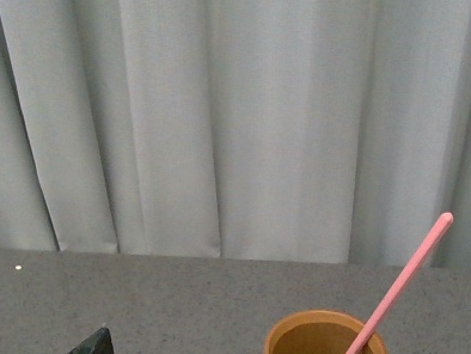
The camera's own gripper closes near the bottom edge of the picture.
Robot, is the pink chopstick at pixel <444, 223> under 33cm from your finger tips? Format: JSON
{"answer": true}

